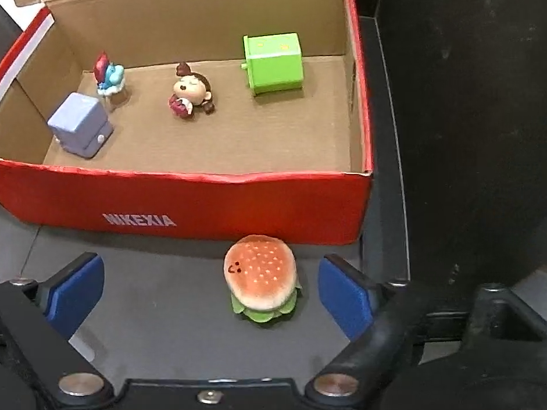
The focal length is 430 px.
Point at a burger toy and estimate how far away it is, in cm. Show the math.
Position in the image: (262, 281)
Endpoints: (228, 286), (297, 271)
Size in the image = sqrt((297 - 228)^2 + (286 - 271)^2) = 71 px
True size ≈ 4.5 cm
Depth = focal length * true size / size in the image = 430 * 4.5 / 71 = 27.3 cm
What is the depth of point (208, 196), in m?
0.262
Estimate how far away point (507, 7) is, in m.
0.163
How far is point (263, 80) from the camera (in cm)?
37.7
